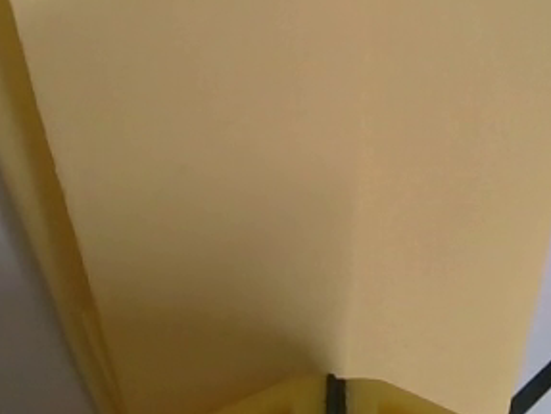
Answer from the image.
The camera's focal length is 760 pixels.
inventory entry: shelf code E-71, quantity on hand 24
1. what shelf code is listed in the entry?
the shelf code is E-71.
2. The spot at pixel 290,62 is how far from pixel 23,338?
It comes to 43 mm.
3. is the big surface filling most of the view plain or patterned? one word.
plain
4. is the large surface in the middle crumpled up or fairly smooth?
fairly smooth, not crumpled
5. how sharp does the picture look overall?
soft and a bit blurry
6. Say the depth of the spot at pixel 290,62.
The depth is 92 mm.
